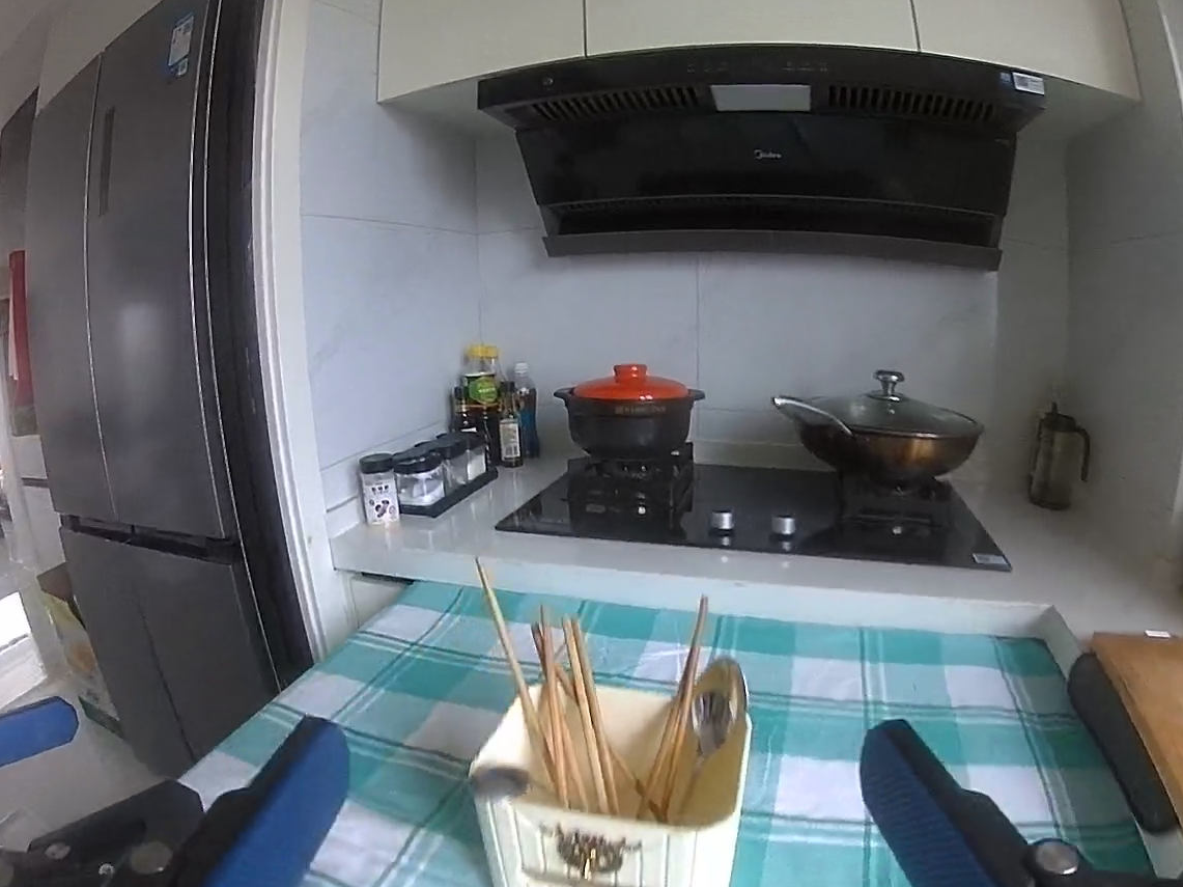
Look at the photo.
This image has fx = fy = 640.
Edge to edge, the red-lidded pot spans 203 millimetres.
